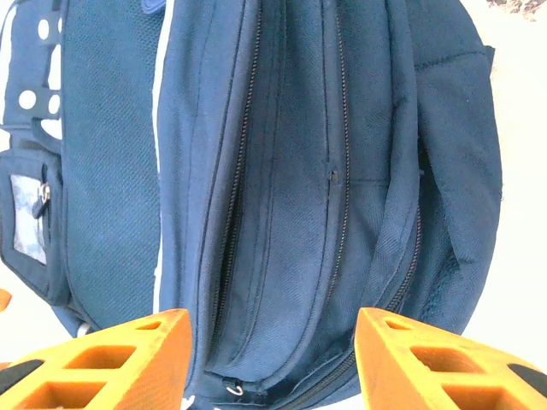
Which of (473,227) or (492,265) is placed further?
(492,265)

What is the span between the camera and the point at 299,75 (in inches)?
5.22

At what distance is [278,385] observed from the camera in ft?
0.600

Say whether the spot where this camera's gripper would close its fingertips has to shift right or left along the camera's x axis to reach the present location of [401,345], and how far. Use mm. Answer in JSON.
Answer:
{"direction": "right", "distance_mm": 27}

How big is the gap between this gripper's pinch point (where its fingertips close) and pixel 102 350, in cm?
4.3

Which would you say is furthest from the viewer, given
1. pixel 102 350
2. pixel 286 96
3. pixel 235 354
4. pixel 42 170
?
pixel 42 170

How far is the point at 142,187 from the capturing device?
7.35 inches

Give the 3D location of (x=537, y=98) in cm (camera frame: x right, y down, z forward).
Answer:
(13.8, -5.4, 17.3)

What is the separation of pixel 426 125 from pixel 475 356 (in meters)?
0.108

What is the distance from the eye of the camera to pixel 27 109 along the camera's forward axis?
26.3 cm

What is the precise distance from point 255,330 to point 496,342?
0.134 meters

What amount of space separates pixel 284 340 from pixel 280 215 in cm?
6.1

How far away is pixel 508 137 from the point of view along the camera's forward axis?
0.589 feet

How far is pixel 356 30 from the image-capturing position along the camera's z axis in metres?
0.140

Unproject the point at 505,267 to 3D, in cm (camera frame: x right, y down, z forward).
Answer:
(12.7, 3.5, 18.0)

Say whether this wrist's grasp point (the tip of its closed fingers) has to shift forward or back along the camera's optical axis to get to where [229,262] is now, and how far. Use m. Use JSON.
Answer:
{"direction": "forward", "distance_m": 0.053}

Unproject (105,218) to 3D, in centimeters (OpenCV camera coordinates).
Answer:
(-10.0, 0.9, 20.1)

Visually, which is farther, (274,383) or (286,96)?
(274,383)

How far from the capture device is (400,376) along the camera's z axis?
0.063m

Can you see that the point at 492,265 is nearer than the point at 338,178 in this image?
No

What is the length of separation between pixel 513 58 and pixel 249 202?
0.533 feet

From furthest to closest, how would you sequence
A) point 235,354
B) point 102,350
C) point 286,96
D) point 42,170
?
point 42,170 > point 235,354 > point 286,96 > point 102,350

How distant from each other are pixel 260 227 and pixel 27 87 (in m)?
0.248

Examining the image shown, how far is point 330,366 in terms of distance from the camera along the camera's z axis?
16.7 cm

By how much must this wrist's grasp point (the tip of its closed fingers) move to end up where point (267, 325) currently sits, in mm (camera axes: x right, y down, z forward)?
(-3, 23, 62)

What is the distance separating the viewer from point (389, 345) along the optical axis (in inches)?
2.79

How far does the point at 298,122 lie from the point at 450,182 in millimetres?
72
